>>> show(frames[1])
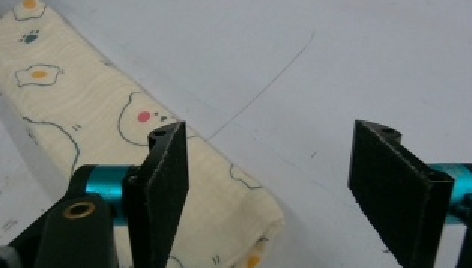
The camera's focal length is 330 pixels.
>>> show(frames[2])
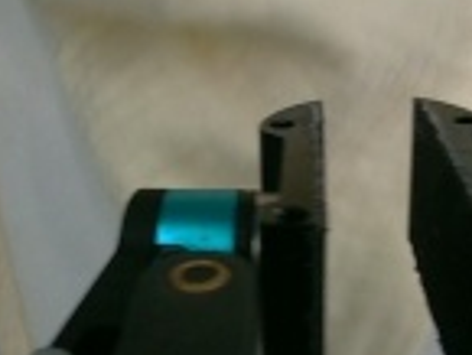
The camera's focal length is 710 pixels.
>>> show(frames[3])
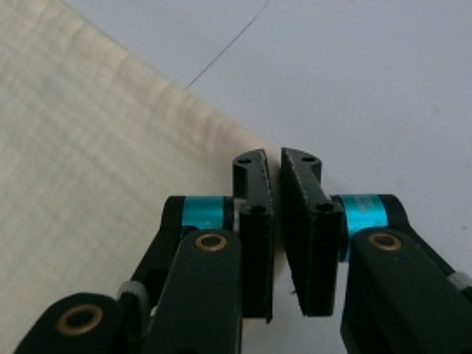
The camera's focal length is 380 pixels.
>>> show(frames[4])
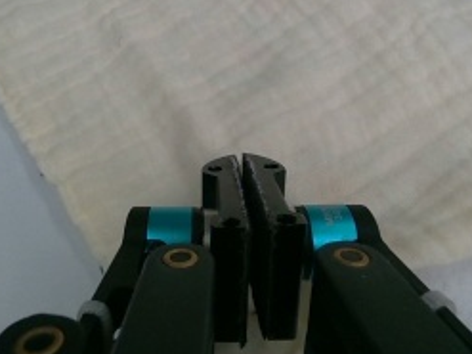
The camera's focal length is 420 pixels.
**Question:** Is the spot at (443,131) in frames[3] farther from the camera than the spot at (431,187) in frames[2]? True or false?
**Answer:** True

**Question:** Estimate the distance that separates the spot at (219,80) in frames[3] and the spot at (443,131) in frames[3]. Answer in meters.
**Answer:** 0.088

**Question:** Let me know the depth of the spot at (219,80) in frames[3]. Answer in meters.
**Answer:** 0.156

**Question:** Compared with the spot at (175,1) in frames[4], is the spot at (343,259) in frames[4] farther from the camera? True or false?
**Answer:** False

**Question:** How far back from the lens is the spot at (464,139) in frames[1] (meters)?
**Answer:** 0.177

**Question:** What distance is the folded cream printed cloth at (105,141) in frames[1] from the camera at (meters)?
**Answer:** 0.188

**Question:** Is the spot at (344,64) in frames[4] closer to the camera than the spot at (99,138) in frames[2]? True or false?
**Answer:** True

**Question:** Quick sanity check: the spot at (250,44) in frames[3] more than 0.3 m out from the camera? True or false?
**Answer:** False

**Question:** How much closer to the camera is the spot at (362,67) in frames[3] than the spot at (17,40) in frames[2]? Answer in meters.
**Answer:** 0.028

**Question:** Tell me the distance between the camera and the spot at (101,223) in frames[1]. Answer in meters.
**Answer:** 0.063

